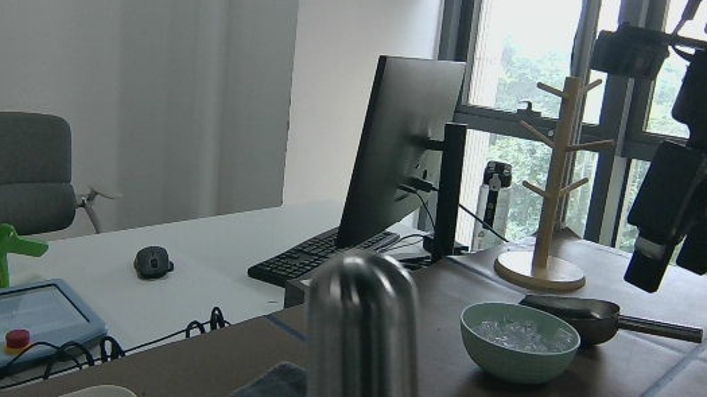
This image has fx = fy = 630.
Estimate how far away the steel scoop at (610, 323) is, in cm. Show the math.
True size ≈ 4.8 cm
Endpoints: (609, 338), (612, 303)
Apparent size = √((612 - 609)² + (338 - 303)²) = 35 px
Distance from the camera = focal length × true size / apparent size = 630 × 4.8 / 35 = 86.4 cm
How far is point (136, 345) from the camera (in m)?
0.905
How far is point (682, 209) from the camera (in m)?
0.380
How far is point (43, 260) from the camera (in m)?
1.184
